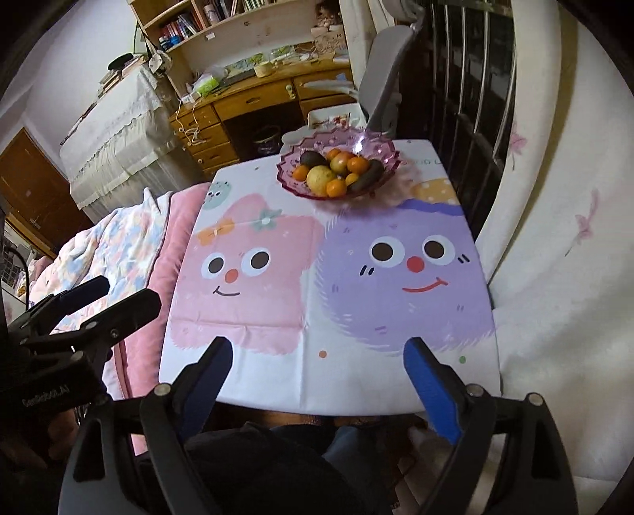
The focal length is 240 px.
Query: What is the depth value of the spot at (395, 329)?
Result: 36.9 centimetres
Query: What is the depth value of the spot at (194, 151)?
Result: 133.4 centimetres
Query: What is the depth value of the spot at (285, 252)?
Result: 48.3 centimetres
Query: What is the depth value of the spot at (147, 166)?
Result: 127.1 centimetres
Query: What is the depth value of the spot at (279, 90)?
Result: 102.0 centimetres
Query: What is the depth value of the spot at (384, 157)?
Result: 49.6 centimetres
